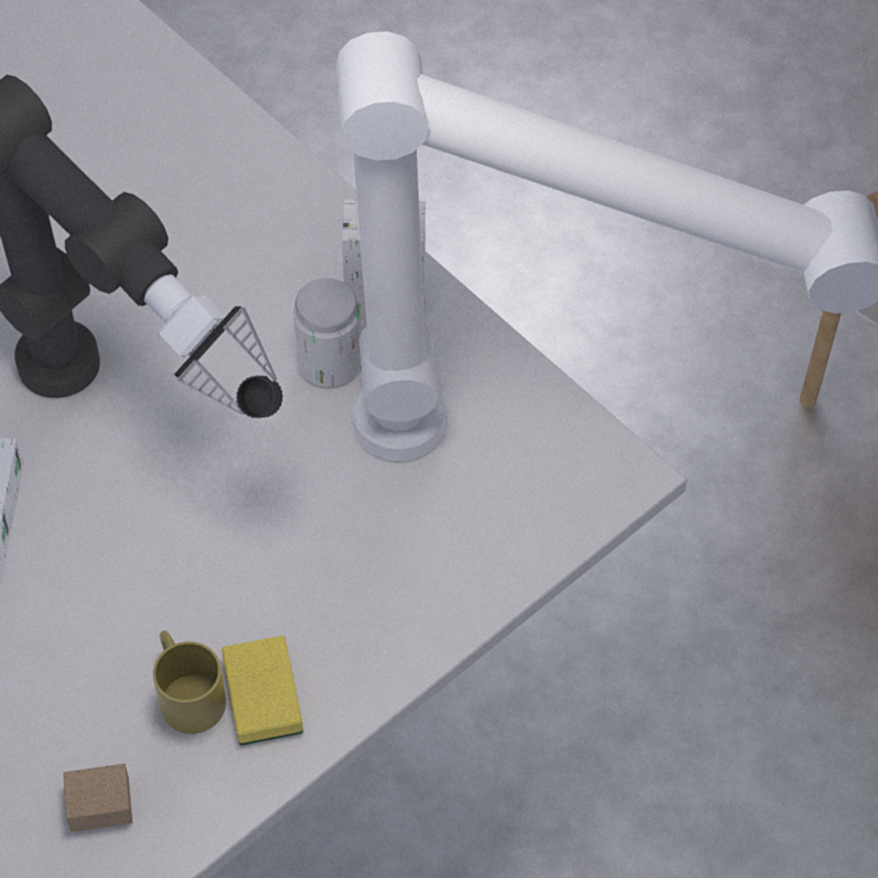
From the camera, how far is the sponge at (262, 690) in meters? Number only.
2.38
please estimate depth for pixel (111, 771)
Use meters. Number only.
2.31
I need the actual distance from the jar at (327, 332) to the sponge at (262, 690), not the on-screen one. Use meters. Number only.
0.45
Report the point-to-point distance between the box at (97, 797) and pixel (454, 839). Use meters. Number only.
0.83
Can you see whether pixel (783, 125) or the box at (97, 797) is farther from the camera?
pixel (783, 125)
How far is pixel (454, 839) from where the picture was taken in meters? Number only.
3.00
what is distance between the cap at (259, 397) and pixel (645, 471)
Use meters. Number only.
0.52
